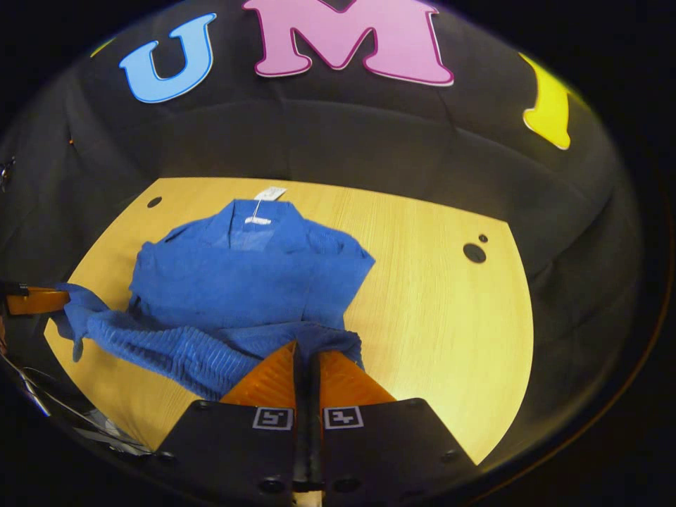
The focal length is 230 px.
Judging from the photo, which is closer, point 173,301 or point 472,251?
point 173,301

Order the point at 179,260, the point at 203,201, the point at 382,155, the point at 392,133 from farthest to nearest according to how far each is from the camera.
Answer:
the point at 203,201 > the point at 382,155 > the point at 392,133 > the point at 179,260

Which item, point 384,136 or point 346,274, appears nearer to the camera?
point 346,274

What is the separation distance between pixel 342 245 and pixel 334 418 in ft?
1.14

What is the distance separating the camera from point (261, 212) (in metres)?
0.46

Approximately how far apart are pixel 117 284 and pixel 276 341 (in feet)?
1.53

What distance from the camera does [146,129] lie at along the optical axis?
0.39 meters

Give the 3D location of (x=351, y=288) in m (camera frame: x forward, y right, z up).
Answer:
(0.333, 0.020, -0.058)

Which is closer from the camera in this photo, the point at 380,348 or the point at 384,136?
the point at 380,348

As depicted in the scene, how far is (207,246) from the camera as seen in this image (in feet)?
1.26

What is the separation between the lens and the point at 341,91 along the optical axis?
32.1cm

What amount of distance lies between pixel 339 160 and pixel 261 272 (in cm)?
33.5

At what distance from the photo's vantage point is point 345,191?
1.769 ft

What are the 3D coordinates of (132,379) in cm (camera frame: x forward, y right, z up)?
(18.3, -30.3, -22.3)

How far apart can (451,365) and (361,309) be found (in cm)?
17.3

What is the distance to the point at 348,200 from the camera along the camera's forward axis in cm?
51.4

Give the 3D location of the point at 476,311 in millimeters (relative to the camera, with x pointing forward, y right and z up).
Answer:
(327, 243, -108)

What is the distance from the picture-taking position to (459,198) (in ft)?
1.61

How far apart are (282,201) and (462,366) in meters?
0.49

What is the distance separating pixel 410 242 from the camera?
434 millimetres

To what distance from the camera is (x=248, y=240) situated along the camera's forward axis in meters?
0.41

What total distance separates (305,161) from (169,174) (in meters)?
0.52

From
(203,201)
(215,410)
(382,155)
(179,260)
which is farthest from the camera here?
(203,201)
